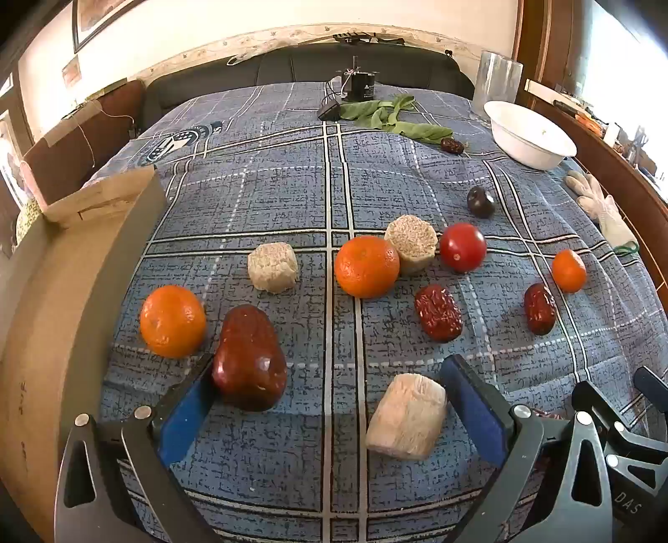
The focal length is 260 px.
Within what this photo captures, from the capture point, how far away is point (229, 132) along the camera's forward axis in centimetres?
27.7

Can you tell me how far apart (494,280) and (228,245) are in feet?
0.569

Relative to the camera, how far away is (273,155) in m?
0.225

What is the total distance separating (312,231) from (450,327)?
0.333ft

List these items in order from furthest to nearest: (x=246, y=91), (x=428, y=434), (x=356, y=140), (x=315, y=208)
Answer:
1. (x=246, y=91)
2. (x=356, y=140)
3. (x=315, y=208)
4. (x=428, y=434)

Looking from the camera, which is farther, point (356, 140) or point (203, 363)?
point (356, 140)

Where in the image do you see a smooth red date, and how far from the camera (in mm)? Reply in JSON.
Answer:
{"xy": [249, 359], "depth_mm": 88}

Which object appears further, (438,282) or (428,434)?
(438,282)

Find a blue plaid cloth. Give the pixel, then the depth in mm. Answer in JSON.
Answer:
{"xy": [272, 201], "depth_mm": 183}

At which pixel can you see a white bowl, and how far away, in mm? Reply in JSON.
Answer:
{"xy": [530, 134], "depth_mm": 260}

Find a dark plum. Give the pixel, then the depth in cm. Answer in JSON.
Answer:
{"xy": [481, 201], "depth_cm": 16.9}

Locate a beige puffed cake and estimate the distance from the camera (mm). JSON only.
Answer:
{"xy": [407, 420], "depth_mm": 77}

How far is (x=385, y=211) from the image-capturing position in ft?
0.574

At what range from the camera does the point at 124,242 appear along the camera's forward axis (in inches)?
5.42

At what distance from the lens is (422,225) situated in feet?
0.447

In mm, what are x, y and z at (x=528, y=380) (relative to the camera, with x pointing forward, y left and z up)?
(100, -105, -53)

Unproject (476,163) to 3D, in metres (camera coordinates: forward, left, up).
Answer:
(0.194, -0.133, 0.109)

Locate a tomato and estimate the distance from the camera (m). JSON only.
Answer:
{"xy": [462, 247], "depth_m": 0.131}

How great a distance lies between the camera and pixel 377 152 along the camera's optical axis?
223 millimetres

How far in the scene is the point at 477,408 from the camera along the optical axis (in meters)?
0.071

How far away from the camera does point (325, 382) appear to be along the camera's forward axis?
0.107 metres

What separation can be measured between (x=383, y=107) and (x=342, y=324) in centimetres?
32.1

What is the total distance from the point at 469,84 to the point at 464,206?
1235 mm
